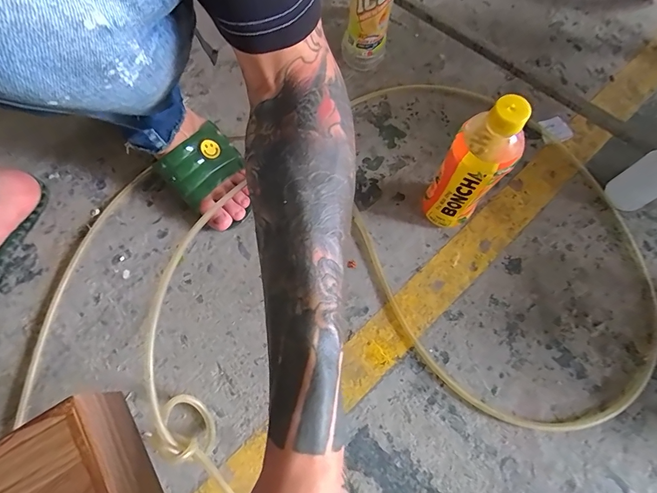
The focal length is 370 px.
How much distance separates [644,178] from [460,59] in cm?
29.8

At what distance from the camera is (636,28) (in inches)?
22.75

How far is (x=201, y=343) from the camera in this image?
1.498 ft

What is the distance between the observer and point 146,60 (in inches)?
7.61

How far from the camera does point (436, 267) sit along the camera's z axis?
0.477 m

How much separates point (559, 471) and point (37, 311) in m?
0.649

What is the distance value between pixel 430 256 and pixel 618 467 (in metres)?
0.302

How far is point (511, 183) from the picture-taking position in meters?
0.511

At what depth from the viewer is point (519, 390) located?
0.428 meters

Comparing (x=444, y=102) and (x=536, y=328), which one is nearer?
(x=536, y=328)

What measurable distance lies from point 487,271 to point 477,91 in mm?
280

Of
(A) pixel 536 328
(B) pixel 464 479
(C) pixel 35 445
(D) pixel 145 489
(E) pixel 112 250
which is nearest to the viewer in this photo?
(C) pixel 35 445

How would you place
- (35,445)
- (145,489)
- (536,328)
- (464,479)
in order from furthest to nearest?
(536,328) → (464,479) → (145,489) → (35,445)

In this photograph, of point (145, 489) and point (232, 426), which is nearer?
point (145, 489)

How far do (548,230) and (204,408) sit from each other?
0.483m

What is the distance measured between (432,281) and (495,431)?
7.09 inches

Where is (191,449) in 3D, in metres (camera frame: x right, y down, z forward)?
(-0.135, 0.200, 0.365)

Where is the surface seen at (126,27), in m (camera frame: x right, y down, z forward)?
(-0.090, -0.097, 0.164)

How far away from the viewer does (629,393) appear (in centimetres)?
42.1

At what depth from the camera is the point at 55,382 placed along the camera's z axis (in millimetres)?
444

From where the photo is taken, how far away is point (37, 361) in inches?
17.78

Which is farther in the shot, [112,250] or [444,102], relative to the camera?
[444,102]

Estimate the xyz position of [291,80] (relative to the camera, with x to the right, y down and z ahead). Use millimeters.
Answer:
(-24, -106, 235)
